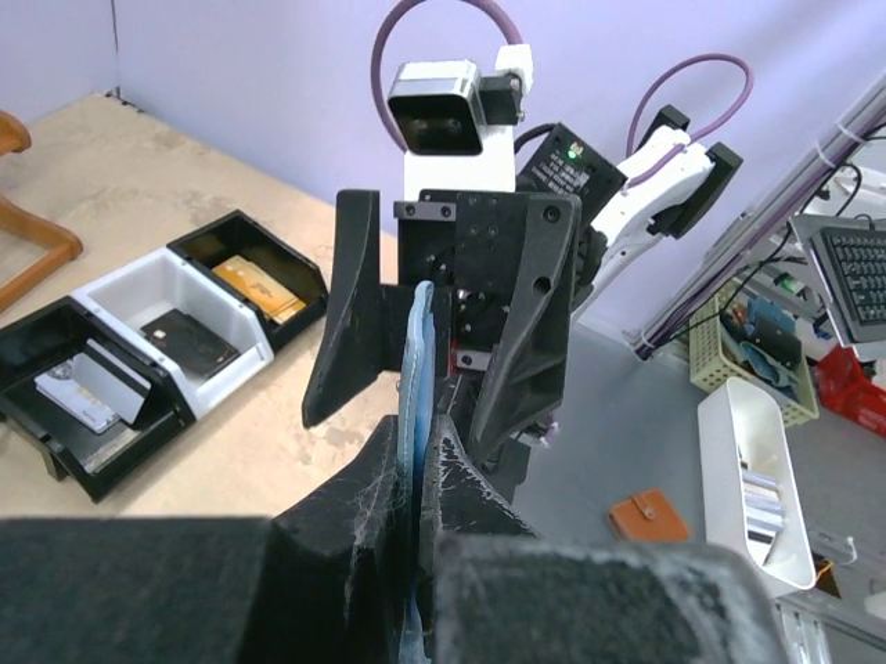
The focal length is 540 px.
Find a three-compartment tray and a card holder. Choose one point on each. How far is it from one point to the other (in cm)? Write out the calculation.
Three-compartment tray: pixel (108, 310), depth ≈ 60.5 cm
Card holder: pixel (647, 518), depth ≈ 71.6 cm
Offset across the image ≈ 70.5 cm
Depth offset = 71.6 − 60.5 = 11.1 cm
Total distance = √(offset across the image² + depth offset²) = √(70.5² + 11.1²) = 71.4 cm
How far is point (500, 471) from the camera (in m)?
0.71
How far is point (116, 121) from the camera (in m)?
0.87
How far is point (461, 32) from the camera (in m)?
0.74
